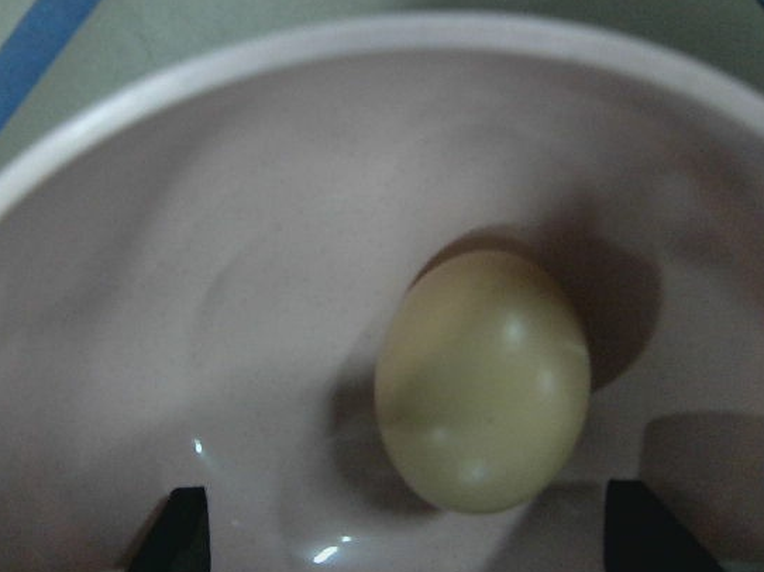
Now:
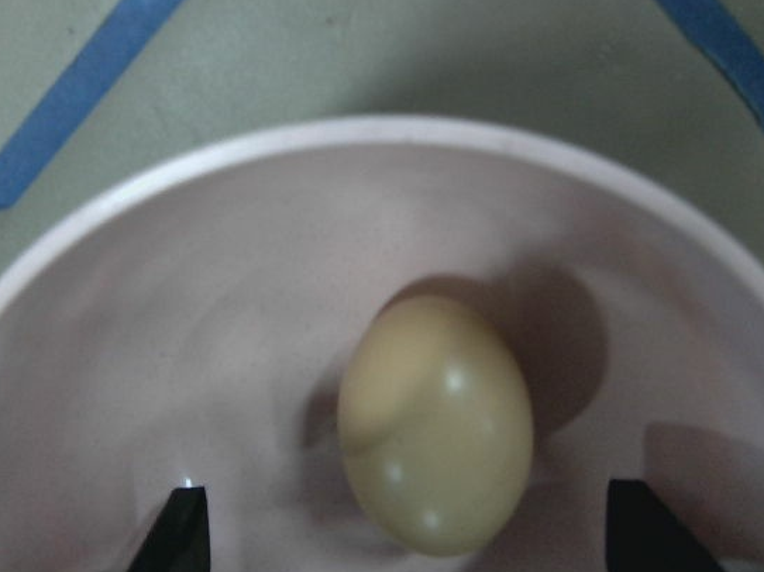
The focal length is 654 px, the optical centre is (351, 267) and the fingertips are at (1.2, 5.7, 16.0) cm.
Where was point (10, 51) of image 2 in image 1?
out of view
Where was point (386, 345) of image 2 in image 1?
[423, 310]
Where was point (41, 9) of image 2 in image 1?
out of view
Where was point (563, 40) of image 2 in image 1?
out of view
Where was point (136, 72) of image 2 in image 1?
out of view
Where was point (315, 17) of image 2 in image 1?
out of view
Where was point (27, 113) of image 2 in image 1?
[1, 42]
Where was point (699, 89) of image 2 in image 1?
[726, 8]
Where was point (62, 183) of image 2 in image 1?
[41, 119]
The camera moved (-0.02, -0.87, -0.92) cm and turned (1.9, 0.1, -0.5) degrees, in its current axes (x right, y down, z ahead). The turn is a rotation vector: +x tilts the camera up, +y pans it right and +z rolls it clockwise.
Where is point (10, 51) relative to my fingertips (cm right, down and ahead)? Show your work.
Match in image 1: out of view, so can't triangulate
Depth: about 14.6 cm
Right of the camera = (x - centre x) * depth / focal length = (10 - 351) * 14.6 / 654 = -7.6 cm
Down from the camera = (y - centre y) * depth / focal length = (51 - 267) * 14.6 / 654 = -4.8 cm
Offset = (right, down, depth) - fingertips = (-7.6, -4.8, 14.6) - (1.2, 5.7, 16.0) = (-8.8, -10.5, -1.4) cm
Is that point where the fingertips would close? no
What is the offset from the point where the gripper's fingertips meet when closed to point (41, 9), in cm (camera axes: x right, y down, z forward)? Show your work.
Match in image 1: out of view, so can't triangulate
Depth: about 14.3 cm
Right of the camera = (x - centre x) * depth / focal length = (41 - 351) * 14.3 / 654 = -6.8 cm
Down from the camera = (y - centre y) * depth / focal length = (9 - 267) * 14.3 / 654 = -5.6 cm
Offset = (right, down, depth) - fingertips = (-6.8, -5.6, 14.3) - (1.2, 5.7, 16.0) = (-8.0, -11.3, -1.7) cm
Is that point where the fingertips would close? no
